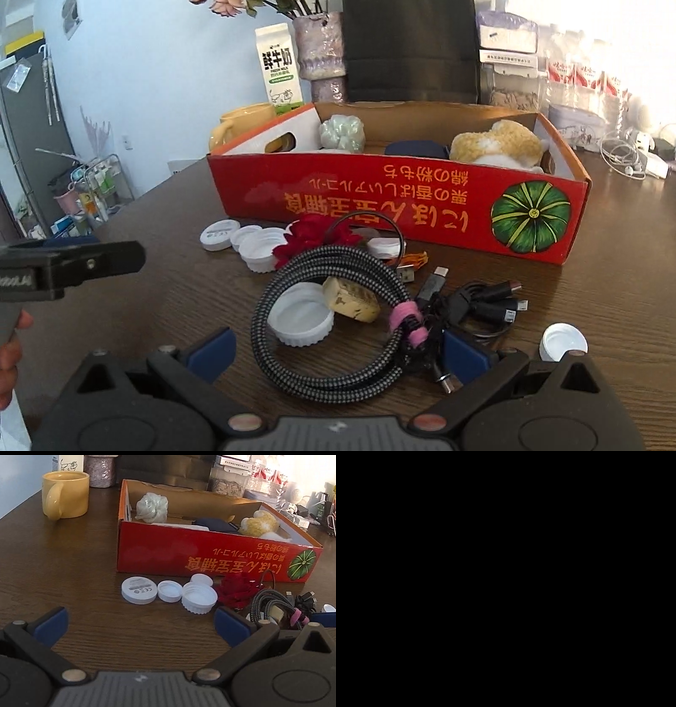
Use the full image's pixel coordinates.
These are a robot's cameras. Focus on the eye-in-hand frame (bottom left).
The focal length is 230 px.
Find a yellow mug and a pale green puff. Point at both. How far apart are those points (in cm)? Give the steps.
Yellow mug: at (65, 494), depth ≈ 39.2 cm
Pale green puff: at (153, 507), depth ≈ 42.1 cm
Offset across the image ≈ 16.0 cm
Depth offset = 42.1 − 39.2 = 2.9 cm
Straight-line distance = √(offset across the image² + depth offset²) = √(16.0² + 2.9²) = 16.3 cm
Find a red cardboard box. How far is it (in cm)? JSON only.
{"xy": [205, 559], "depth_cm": 28.4}
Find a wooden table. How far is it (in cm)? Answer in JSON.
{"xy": [5, 562], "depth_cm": 27.6}
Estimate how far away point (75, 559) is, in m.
0.309
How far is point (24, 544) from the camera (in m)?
0.321
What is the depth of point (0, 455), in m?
0.679
